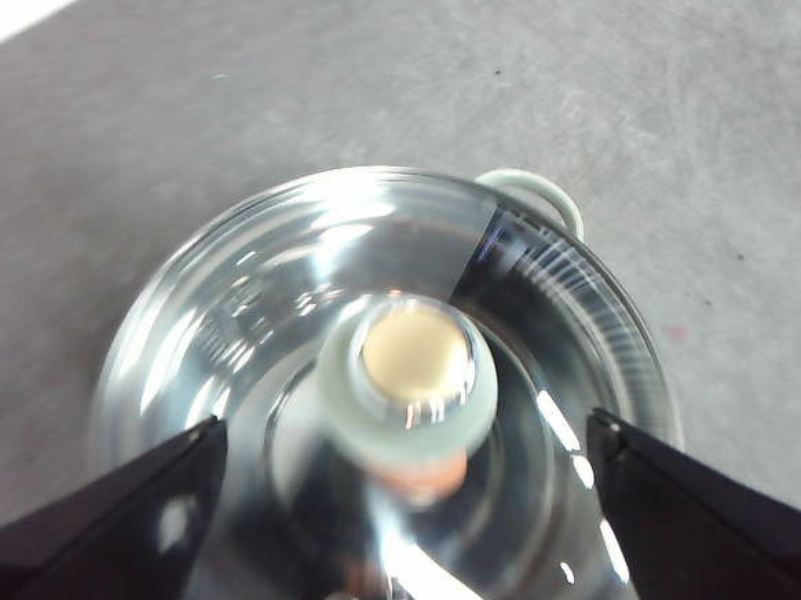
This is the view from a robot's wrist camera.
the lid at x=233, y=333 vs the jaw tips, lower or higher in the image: higher
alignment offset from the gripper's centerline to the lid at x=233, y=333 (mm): 85 to the left, then 48 down
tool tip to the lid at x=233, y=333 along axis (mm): 168
